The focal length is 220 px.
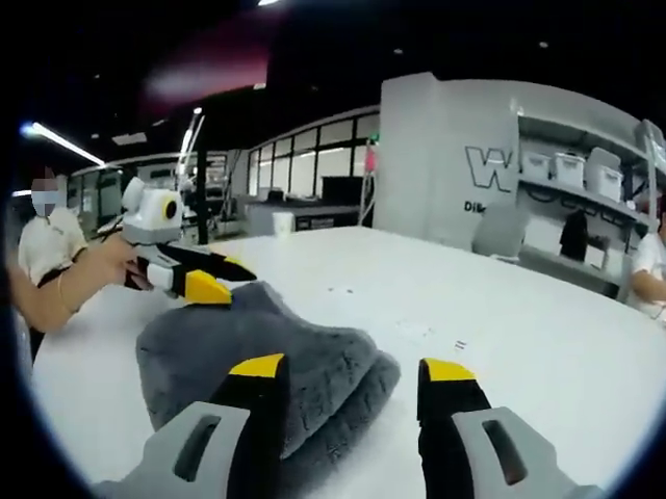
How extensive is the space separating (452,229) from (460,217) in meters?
0.168

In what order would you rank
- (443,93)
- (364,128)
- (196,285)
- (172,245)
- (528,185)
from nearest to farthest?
1. (196,285)
2. (172,245)
3. (528,185)
4. (443,93)
5. (364,128)

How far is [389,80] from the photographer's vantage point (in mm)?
2341

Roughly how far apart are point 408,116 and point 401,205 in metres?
1.222

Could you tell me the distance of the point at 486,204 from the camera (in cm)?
198.0

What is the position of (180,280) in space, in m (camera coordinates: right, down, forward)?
(-0.153, 0.020, 0.165)

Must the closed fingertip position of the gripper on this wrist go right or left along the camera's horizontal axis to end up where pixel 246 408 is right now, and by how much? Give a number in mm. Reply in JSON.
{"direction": "left", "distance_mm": 42}

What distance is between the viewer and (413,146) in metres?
2.438

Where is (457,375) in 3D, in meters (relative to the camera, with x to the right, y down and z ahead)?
(0.050, 0.052, 0.079)

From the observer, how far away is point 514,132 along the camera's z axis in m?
1.553

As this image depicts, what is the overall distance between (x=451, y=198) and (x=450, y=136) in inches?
29.77

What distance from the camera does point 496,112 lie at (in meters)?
1.606

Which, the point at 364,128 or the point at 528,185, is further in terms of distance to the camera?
the point at 364,128

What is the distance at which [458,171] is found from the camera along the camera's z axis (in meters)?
2.131

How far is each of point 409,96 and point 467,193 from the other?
1.532 metres

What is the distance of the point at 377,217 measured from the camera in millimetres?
2916

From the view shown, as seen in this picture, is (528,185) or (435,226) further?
(435,226)

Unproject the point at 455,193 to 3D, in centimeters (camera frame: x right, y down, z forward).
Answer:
(125.8, -73.3, 221.4)

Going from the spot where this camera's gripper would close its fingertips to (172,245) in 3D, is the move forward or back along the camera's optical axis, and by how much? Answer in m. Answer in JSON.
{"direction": "forward", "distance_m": 0.084}

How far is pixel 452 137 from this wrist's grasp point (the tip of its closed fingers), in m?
2.745

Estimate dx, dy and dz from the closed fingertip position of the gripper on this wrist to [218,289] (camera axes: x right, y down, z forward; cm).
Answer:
(-12.7, -2.7, 5.1)

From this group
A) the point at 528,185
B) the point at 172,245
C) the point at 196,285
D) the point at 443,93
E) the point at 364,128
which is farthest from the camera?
the point at 364,128

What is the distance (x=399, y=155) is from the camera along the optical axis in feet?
8.532

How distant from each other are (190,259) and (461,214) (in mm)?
2526

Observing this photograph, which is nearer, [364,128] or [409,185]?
[409,185]

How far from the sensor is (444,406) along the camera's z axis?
0.207 ft

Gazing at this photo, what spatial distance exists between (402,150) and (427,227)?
3.472 ft
